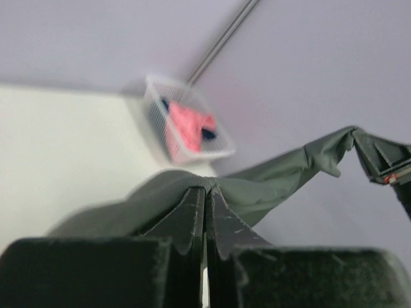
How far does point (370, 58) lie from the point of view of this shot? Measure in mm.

I'd say 746 millimetres.

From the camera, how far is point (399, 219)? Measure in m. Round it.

That's 0.73 metres.

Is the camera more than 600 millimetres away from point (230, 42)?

yes

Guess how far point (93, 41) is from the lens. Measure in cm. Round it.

Estimated at 74 centimetres.

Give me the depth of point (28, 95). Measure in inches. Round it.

Close to 28 inches.

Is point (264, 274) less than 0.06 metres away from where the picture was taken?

yes

